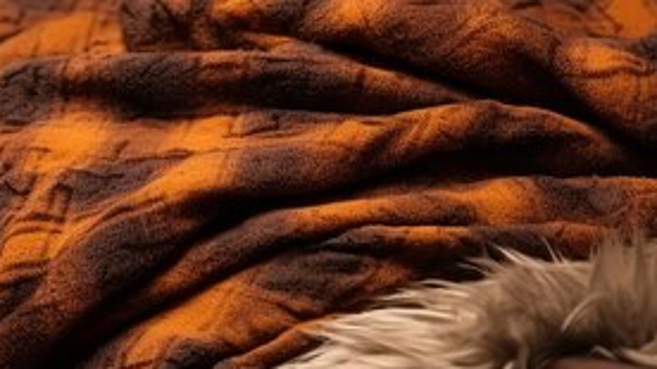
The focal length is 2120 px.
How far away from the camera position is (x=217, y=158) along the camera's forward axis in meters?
1.46

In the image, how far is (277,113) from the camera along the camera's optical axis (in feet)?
5.11

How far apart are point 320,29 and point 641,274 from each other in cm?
36

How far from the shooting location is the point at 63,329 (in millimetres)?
1389

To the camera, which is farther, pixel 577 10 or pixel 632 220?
pixel 577 10

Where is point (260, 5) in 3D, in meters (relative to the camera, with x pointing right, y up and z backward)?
(-0.05, 0.14, -1.62)

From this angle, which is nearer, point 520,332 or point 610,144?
point 520,332

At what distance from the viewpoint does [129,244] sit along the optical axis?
55.5 inches

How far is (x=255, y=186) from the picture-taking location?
1436 millimetres

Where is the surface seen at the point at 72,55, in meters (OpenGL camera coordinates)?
(-0.20, 0.10, -1.65)

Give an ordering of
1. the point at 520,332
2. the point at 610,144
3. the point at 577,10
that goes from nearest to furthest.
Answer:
the point at 520,332
the point at 610,144
the point at 577,10

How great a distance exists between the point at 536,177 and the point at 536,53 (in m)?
0.10

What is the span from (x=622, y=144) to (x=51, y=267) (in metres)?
0.44

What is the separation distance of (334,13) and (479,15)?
0.11 meters

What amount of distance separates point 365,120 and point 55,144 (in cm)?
24

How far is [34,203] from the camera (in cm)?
151

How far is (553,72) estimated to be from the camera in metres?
1.56

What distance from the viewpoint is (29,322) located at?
1389 millimetres

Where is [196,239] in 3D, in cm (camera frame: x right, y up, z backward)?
(-9, -4, -144)

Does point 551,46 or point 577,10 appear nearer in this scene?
point 551,46

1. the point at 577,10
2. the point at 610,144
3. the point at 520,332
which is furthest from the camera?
the point at 577,10

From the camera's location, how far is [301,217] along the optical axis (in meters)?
1.42

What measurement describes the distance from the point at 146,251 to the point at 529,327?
27 centimetres
